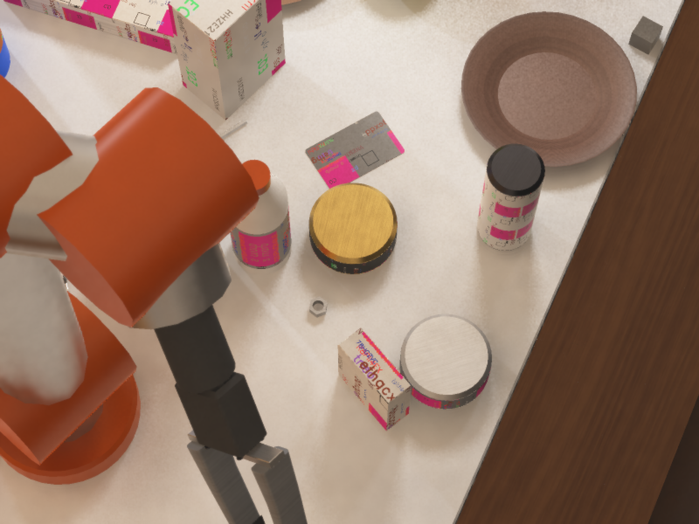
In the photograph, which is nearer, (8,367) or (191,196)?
(191,196)

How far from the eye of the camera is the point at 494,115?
5.581 ft

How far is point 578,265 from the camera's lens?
2435 mm

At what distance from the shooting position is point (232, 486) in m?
1.265

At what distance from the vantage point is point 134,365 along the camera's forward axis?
4.876ft

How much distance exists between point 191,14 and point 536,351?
975 millimetres

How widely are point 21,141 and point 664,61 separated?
5.467 feet

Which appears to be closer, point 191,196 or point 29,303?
point 191,196

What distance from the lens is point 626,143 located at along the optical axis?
250.9 centimetres

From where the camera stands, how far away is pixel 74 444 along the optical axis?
1543 millimetres

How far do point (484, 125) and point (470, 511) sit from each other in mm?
771

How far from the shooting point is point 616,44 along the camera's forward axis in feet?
5.638

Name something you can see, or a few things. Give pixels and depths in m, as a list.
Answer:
- box (227, 48): 1.596 m
- can (510, 196): 1.536 m

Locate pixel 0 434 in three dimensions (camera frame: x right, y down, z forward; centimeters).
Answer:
(-31.7, 15.7, 154.6)

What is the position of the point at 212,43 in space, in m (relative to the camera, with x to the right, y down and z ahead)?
(-0.126, -0.202, 1.568)

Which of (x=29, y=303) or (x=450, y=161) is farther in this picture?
(x=450, y=161)

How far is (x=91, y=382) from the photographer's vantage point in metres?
1.455

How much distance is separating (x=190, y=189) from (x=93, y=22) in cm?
70.1
